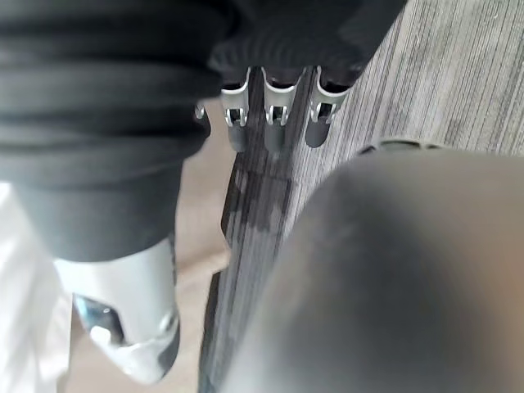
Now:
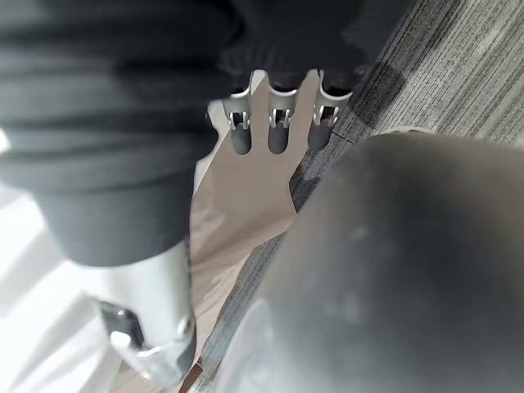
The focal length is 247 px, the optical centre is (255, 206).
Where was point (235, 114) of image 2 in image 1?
on the gripper
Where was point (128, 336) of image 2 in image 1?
on the gripper
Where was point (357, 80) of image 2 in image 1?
on the gripper
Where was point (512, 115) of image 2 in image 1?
[394, 110]
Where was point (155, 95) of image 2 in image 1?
on the gripper
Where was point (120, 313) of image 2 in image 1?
on the gripper
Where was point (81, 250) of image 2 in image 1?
on the gripper
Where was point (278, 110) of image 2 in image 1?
on the gripper
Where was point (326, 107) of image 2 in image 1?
on the gripper
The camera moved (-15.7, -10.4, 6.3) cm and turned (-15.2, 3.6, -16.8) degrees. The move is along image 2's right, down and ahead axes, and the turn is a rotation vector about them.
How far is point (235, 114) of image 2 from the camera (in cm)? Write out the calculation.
Same point in image 1: it moves with the camera, so can't triangulate
Depth by eye ≈ 14.1 cm
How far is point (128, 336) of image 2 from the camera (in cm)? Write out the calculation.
Same point in image 1: it moves with the camera, so can't triangulate
Depth by eye ≈ 9.1 cm
